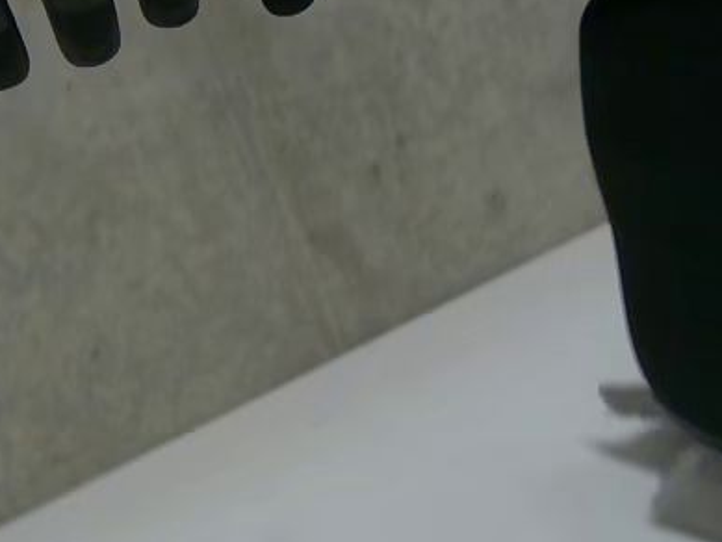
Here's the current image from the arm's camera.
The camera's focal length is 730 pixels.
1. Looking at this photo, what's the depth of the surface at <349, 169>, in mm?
706 mm
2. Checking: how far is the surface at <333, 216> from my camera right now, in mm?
701 mm
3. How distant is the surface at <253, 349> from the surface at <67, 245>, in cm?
19.0 cm
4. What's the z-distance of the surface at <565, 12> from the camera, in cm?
79.2 cm
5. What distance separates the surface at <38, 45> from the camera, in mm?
593 mm
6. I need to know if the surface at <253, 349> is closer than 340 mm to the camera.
no
